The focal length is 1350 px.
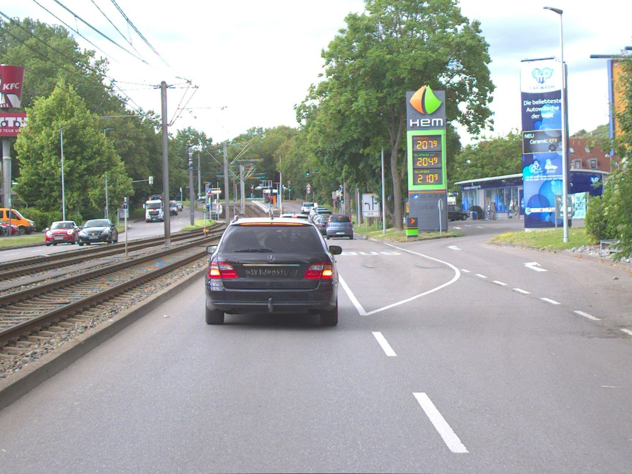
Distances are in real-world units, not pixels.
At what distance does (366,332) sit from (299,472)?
9523 millimetres

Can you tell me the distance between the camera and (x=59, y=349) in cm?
1400

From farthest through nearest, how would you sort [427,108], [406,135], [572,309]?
[406,135] > [427,108] > [572,309]

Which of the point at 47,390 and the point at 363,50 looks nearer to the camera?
the point at 47,390

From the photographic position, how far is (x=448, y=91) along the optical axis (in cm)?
7202

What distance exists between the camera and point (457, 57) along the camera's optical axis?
71419mm

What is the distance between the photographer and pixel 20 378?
37.3 feet

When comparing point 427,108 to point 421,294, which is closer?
point 421,294

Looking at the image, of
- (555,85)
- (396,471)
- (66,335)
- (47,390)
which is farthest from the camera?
(555,85)

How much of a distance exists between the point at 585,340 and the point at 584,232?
1303 inches

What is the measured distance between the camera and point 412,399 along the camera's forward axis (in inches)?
443

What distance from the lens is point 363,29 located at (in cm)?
7290

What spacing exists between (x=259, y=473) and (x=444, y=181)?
6461cm

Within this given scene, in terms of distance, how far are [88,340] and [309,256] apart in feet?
11.6

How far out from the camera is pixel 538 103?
5958cm

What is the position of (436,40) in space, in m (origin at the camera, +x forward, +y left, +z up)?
(74.32, -6.63, 10.70)

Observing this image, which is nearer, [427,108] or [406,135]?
[427,108]

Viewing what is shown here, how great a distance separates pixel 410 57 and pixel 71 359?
60.6 meters

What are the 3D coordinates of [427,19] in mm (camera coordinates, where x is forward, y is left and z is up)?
(72402, -5977, 11582)

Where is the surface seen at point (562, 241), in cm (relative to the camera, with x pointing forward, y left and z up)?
(4771, -869, -14)

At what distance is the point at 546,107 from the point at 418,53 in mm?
14431

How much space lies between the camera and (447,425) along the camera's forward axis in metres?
9.81

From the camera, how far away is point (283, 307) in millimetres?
16723
